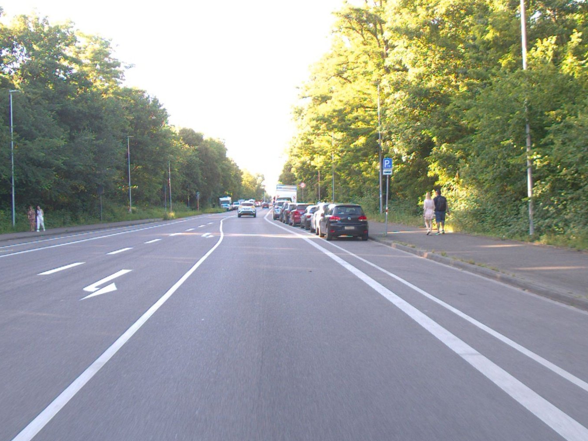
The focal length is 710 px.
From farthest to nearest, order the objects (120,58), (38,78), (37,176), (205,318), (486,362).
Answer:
(120,58)
(38,78)
(37,176)
(205,318)
(486,362)

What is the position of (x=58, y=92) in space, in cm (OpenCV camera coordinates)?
(-1803, -937, 5373)

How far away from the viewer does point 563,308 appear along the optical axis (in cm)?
1076

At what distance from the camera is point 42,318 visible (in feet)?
31.0

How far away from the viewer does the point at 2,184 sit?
151 ft

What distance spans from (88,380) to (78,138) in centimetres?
4838

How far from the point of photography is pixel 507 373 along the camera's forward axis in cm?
665

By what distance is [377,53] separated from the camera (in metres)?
46.6

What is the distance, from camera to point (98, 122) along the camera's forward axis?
56.6 meters

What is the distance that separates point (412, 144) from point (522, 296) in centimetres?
2582

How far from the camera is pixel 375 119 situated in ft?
153

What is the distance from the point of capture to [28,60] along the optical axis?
51080mm

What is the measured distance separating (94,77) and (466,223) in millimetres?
37082

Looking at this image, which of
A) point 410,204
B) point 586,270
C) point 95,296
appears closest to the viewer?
point 95,296

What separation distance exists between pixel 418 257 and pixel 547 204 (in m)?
6.09

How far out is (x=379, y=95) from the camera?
4685 cm

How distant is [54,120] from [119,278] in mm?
36819

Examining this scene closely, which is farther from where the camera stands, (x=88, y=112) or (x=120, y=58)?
(x=120, y=58)

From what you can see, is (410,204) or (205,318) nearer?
(205,318)

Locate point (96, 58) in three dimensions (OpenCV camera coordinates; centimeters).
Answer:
(-1864, -1459, 6619)

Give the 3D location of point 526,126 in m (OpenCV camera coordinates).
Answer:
(7.79, -3.01, 23.85)

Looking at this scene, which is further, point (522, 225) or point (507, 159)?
point (507, 159)

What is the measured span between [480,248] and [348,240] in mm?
8042
